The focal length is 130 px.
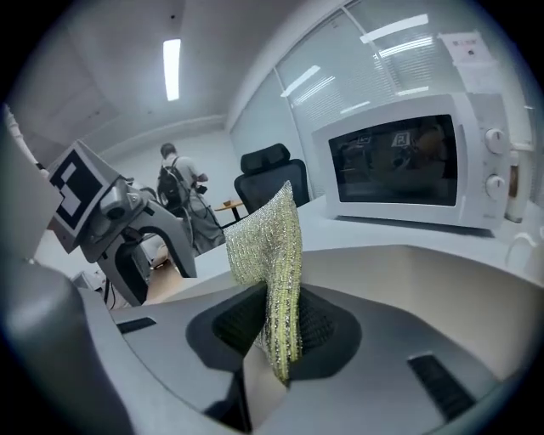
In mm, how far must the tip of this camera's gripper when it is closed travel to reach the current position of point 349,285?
128

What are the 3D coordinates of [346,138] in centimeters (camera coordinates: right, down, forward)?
(16.1, -17.9, 24.6)

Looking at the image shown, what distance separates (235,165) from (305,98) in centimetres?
243.6

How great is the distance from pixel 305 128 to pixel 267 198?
105.4 cm

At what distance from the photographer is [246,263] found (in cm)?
11.6

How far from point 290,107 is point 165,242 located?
1.85 m

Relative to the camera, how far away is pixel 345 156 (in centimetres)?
26.7

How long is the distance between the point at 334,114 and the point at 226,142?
284.9 centimetres

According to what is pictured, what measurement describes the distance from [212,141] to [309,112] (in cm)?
260.4

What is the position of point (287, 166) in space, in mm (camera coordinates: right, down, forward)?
(87, -358, 890)

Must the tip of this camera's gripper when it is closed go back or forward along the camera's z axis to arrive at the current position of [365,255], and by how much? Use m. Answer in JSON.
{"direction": "forward", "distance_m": 0.086}

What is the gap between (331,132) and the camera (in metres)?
0.26

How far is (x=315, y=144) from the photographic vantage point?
1.003ft

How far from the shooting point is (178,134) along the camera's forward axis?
89.72 inches

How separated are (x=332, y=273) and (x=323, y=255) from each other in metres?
0.05

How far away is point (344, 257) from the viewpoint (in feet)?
0.68

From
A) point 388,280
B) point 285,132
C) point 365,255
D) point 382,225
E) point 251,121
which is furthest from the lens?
point 251,121

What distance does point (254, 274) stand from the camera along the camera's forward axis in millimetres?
112

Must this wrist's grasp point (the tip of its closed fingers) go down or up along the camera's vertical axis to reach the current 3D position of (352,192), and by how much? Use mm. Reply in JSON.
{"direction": "up", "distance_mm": 113}

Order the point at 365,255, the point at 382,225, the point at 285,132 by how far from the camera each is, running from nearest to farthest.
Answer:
the point at 365,255 < the point at 382,225 < the point at 285,132

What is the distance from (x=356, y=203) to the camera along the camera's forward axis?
29.0cm

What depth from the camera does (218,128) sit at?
2.77m

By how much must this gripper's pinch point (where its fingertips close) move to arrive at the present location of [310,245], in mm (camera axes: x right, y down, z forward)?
(85, 12, 170)

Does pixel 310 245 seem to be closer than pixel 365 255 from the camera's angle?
No

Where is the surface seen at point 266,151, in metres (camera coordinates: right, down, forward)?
(-0.066, -0.471, 0.875)

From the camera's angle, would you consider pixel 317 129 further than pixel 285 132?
No

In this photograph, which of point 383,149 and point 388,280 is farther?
point 383,149
